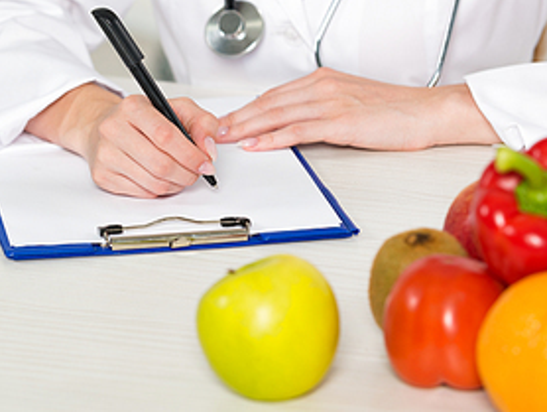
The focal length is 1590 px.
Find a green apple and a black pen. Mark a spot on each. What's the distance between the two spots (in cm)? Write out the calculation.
Green apple: pixel (270, 328), depth: about 81.4 cm
Black pen: pixel (138, 69), depth: about 112.1 cm
Difference in the image plane: about 15.1 cm
Depth difference = 112.1 - 81.4 = 30.7 cm
Distance = sqrt(difference in the image plane^2 + depth difference^2) = sqrt(15.1^2 + 30.7^2) = 34.2 cm
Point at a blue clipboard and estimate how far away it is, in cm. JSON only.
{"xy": [105, 249], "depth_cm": 99.4}
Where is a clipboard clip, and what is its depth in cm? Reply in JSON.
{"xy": [176, 237], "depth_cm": 100.4}
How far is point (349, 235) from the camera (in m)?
1.021
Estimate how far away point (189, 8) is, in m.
1.476
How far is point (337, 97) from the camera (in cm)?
121.7
